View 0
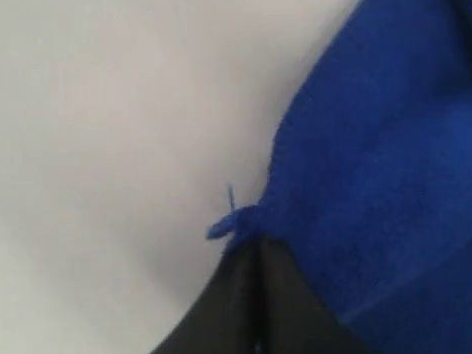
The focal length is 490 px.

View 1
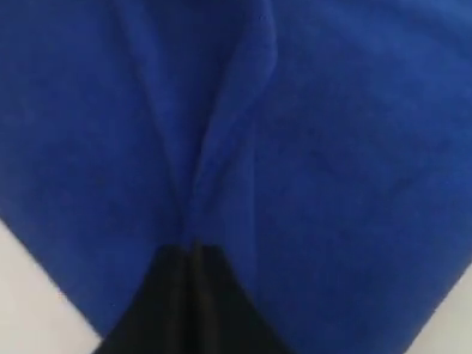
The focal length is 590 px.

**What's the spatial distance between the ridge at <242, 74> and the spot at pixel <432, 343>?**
Close to 141 mm.

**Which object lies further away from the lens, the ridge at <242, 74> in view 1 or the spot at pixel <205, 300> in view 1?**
The ridge at <242, 74> in view 1, by depth.

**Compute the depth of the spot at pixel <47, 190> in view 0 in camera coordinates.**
178 mm, roughly.

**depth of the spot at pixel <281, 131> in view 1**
The depth is 257 mm.

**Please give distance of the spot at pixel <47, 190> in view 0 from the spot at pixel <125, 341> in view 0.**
Approximately 59 mm.

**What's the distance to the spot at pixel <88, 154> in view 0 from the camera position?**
Roughly 180 mm from the viewpoint.

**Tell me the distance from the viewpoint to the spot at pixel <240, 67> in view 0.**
Looks like 190 mm.

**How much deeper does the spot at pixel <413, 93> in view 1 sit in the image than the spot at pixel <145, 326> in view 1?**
192 mm more distance.

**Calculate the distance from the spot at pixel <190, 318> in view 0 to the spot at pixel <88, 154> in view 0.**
About 111 mm, straight-line.

